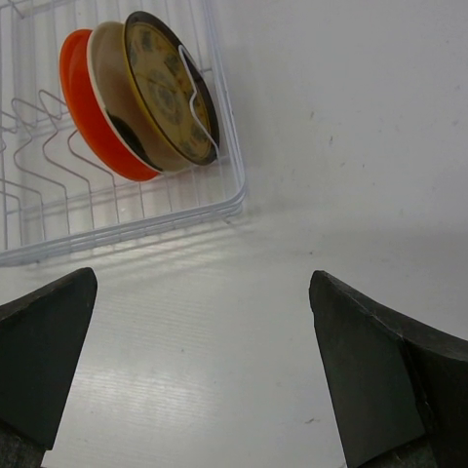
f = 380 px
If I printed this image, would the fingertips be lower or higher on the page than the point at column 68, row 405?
higher
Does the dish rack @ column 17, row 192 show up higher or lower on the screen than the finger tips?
higher
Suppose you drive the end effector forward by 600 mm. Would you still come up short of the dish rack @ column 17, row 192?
no
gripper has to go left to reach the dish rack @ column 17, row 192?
yes
